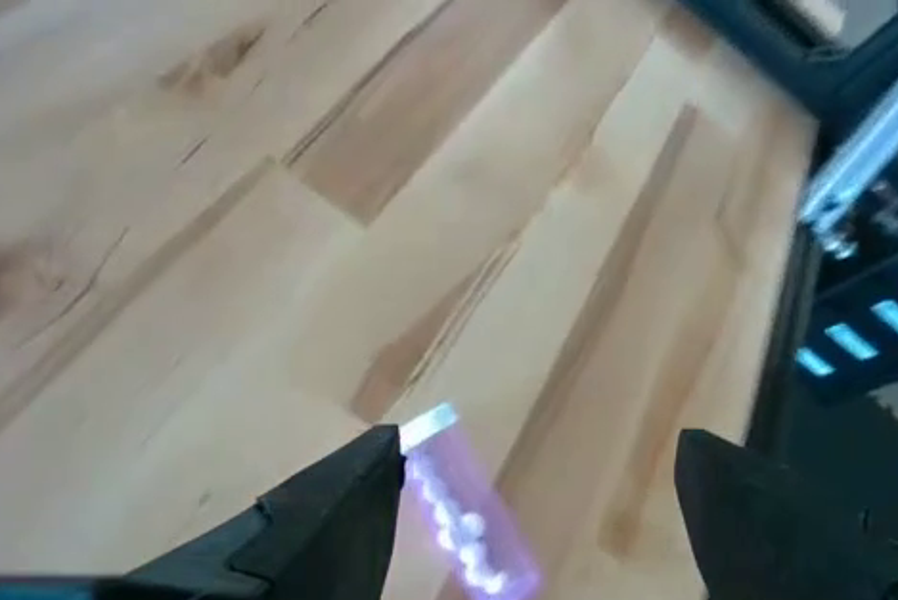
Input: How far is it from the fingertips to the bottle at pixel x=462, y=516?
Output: I estimate 89 millimetres.
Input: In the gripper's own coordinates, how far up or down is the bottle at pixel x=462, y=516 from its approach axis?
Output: It's 57 millimetres down.
